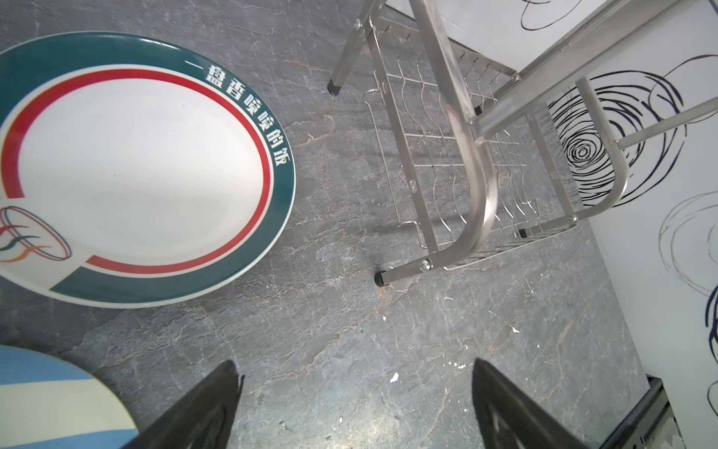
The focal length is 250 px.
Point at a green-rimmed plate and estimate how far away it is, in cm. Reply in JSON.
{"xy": [143, 167], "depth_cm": 19.5}
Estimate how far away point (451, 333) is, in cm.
30.6
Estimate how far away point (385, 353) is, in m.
0.256
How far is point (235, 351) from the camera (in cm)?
19.6
